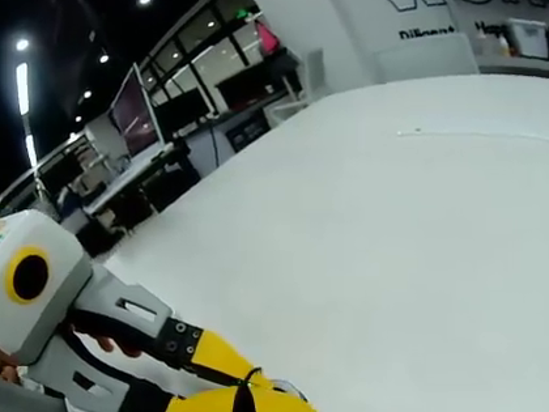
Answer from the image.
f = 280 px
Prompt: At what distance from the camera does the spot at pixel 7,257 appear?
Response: 7 cm

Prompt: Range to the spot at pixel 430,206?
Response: 24 cm

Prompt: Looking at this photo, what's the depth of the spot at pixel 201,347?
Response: 12 cm

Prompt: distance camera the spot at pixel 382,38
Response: 191 cm

